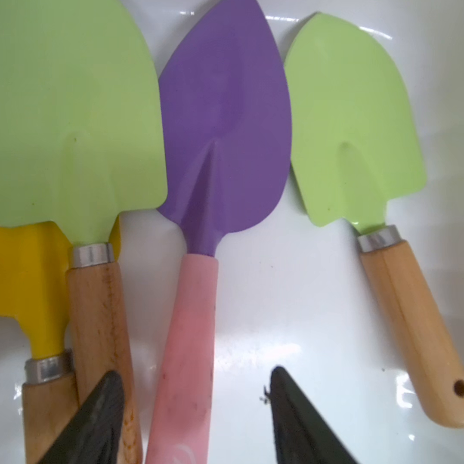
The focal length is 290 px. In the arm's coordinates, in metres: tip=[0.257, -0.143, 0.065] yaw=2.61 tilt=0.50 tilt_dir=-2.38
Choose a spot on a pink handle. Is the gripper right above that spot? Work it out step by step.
Pink handle: at (192, 333)
Where the gripper would land: (188, 351)
Offset right in the image ≈ 0.001 m
Offset up in the image ≈ 0.005 m
Image right, in the arm's axes = (cos(yaw), sin(yaw)) = (cos(2.61), sin(2.61)) = (-0.862, 0.507)
Image up, in the arm's axes = (-sin(yaw), cos(yaw)) = (-0.507, -0.862)
Move = offset right × image right + offset up × image up = 0.001 × (-0.862, 0.507) + 0.005 × (-0.507, -0.862) = (-0.003, -0.004) m
Target = tip + move = (0.257, -0.143) + (-0.003, -0.004) = (0.254, -0.147) m
Distance to move = √((-0.003)² + (-0.004)²) = 0.005 m
Lined up (within 0.02 m)? 0.005 < 0.02, so yes
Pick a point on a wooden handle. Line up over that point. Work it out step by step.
Wooden handle: at (102, 324)
Where the gripper would land: (188, 351)
Offset right in the image ≈ -0.034 m
Offset up in the image ≈ 0.010 m
Image right, in the arm's axes = (cos(yaw), sin(yaw)) = (cos(2.61), sin(2.61)) = (-0.862, 0.507)
Image up, in the arm's axes = (-sin(yaw), cos(yaw)) = (-0.507, -0.862)
Move = offset right × image right + offset up × image up = -0.034 × (-0.862, 0.507) + 0.010 × (-0.507, -0.862) = (0.024, -0.026) m
Target = tip + move = (0.257, -0.143) + (0.024, -0.026) = (0.281, -0.169) m
Distance to move = √(0.024² + (-0.026)²) = 0.035 m
Lined up already (within 0.02 m)? 0.035 ≥ 0.02, so no
